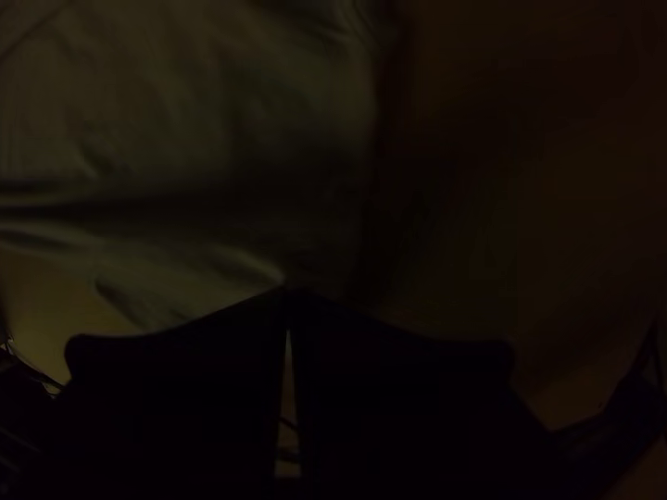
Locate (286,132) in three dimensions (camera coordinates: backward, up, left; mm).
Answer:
(-164, 64, 25)

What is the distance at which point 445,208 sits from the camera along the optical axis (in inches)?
6.87

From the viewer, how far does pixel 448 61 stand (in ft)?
0.469

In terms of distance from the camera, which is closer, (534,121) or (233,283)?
(534,121)

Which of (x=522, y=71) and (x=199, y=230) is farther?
(x=199, y=230)

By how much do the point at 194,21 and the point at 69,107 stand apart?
0.130 metres

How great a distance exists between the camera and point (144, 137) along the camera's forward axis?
172 millimetres

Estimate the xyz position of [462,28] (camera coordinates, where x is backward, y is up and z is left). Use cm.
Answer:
(-13.4, 11.8, -7.7)

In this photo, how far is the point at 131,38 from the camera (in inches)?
5.68

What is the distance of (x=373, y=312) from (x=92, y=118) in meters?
0.245

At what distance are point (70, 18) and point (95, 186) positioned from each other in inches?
5.84

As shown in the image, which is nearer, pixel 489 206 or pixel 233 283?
pixel 489 206

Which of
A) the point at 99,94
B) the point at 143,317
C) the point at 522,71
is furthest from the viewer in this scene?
the point at 143,317

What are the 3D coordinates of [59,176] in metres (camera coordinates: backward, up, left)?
(-0.189, 0.055, 0.228)

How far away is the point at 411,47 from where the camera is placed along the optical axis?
14.2 cm

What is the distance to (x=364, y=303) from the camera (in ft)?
0.663

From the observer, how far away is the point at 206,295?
0.697 ft

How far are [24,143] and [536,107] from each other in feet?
1.359

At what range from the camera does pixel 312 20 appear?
0.138 metres

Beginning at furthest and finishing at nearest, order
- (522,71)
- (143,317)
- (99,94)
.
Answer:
(143,317) > (99,94) > (522,71)

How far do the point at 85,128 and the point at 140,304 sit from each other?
0.490 ft

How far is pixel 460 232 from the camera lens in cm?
17.9

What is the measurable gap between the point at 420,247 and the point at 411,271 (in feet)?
0.053
